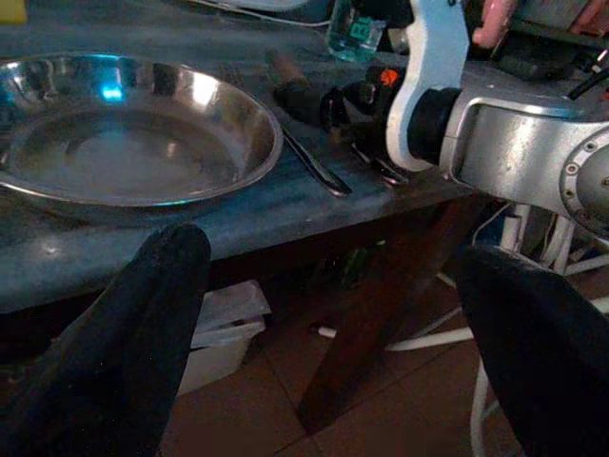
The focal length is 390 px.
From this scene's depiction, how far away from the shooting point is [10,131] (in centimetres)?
19.4

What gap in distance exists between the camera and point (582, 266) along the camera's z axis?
860 millimetres

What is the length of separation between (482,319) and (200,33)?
0.429 meters

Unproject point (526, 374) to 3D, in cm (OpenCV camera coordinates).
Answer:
(4.1, 2.7, 7.1)

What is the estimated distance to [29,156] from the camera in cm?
19.3

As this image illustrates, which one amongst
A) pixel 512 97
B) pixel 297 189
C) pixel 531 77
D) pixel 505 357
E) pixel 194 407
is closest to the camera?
pixel 505 357

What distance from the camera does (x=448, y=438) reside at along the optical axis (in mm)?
870

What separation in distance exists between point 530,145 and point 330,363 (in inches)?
22.37

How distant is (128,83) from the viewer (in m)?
0.242

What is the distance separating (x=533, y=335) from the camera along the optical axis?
6.9 centimetres

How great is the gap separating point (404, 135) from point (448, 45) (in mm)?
55

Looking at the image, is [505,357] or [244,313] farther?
[244,313]

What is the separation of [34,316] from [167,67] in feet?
0.563

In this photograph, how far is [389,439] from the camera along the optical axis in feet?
2.753

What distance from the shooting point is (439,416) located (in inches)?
35.52

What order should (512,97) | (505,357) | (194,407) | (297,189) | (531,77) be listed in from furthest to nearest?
1. (194,407)
2. (531,77)
3. (297,189)
4. (512,97)
5. (505,357)

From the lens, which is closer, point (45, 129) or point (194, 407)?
point (45, 129)

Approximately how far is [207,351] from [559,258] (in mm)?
744

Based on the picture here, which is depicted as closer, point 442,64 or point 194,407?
point 442,64

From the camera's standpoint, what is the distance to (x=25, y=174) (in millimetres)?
183

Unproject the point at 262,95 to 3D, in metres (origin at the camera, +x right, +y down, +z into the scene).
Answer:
(-0.037, -0.109, 0.319)

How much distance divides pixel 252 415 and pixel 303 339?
22.0 cm

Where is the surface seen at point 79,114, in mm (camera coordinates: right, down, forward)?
(-134, -66, 225)
